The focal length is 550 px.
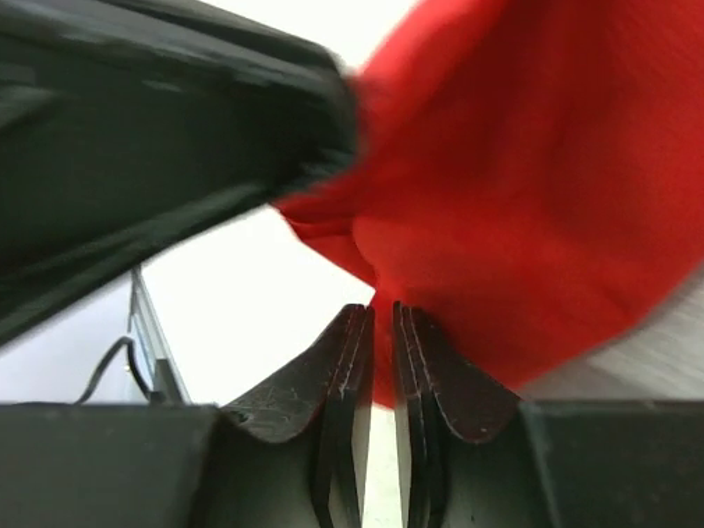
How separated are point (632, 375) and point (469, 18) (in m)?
0.08

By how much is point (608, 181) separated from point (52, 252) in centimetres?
9.5

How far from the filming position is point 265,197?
74 millimetres

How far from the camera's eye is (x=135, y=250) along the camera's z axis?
3.06 inches

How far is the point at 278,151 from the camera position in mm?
69

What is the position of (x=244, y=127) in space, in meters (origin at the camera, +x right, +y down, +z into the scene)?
(-0.013, -0.017, 0.067)

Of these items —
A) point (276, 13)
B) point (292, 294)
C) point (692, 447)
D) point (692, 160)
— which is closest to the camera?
point (692, 447)

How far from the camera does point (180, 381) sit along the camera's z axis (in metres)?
0.49

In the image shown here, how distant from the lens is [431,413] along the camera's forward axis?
77 mm

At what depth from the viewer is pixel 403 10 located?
0.624ft

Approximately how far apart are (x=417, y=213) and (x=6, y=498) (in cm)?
11.0

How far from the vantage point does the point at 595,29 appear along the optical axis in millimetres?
102

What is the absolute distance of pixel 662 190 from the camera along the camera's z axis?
9.5cm

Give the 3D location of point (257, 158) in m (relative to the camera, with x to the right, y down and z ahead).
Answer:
(-0.012, -0.013, 0.070)

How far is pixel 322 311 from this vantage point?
0.806 ft

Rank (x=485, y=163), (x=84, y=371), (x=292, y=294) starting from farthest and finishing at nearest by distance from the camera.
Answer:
(x=84, y=371) > (x=292, y=294) > (x=485, y=163)

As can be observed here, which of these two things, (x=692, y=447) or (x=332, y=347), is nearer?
(x=692, y=447)

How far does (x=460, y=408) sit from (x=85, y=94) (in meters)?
0.06

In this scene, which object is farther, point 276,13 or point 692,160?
point 276,13

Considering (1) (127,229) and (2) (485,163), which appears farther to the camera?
(2) (485,163)

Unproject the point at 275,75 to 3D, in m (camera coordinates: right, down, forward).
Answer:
(-0.009, -0.022, 0.063)

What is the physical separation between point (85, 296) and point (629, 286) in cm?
9.6

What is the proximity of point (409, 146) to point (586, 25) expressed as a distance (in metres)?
0.04
